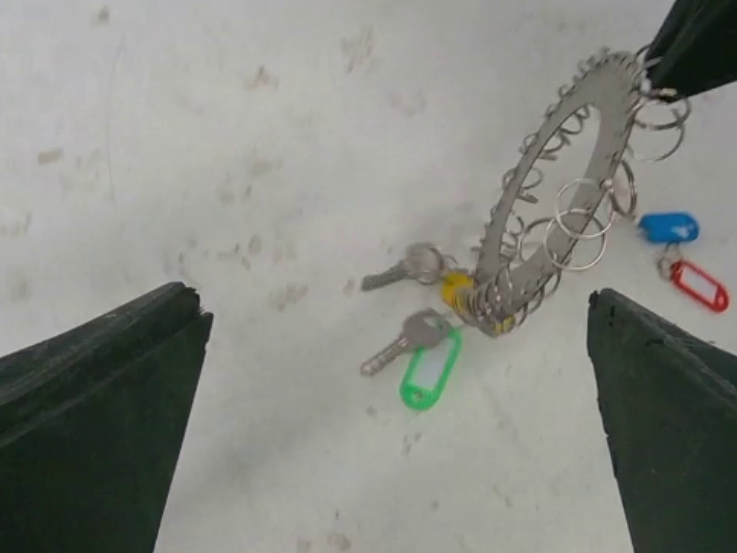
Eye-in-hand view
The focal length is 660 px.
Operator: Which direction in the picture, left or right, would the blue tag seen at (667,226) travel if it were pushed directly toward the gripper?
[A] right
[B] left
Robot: B
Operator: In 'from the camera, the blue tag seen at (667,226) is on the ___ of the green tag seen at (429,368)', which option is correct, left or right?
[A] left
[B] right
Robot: B
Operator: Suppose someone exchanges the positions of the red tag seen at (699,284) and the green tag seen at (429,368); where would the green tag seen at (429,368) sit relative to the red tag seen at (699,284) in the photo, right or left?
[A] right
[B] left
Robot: A
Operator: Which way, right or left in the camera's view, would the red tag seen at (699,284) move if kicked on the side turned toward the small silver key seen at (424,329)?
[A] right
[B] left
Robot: A
